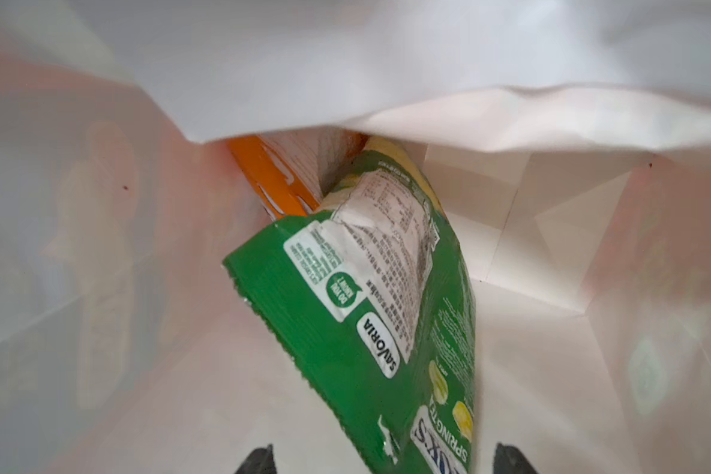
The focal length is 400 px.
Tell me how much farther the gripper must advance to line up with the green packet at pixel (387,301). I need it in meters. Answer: 0.045 meters.
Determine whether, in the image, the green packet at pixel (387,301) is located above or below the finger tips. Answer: Above.
